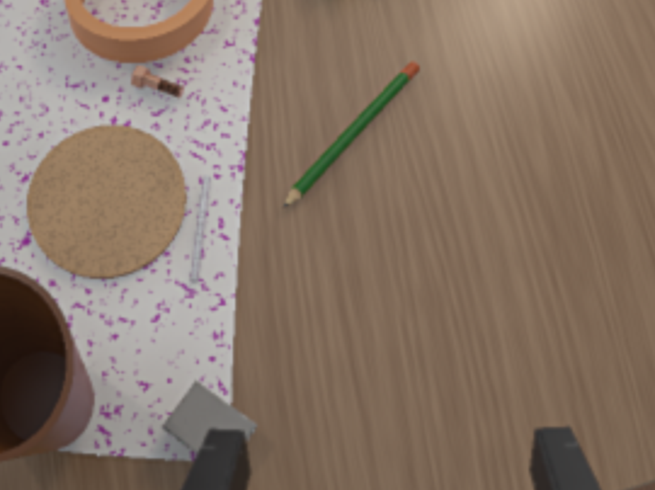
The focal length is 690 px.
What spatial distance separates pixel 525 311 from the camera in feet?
1.248

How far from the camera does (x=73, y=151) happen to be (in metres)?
0.369

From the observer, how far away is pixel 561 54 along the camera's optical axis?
1.486 feet

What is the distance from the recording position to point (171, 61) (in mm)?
403

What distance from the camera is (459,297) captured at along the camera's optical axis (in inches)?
14.88

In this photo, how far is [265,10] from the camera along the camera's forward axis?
16.82 inches

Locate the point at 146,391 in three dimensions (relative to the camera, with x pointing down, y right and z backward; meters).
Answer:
(0.073, -0.092, -0.335)

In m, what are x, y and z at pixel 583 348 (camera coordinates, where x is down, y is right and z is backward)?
(0.060, 0.148, -0.378)

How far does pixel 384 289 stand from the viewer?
373 millimetres

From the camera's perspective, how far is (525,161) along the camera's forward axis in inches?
16.38

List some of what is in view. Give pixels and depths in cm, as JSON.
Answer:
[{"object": "pen", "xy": [350, 132], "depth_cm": 39.5}, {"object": "bolt", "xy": [154, 81], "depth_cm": 38.5}, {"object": "coaster", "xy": [105, 202], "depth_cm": 36.2}, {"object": "block", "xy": [204, 416], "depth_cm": 31.7}]
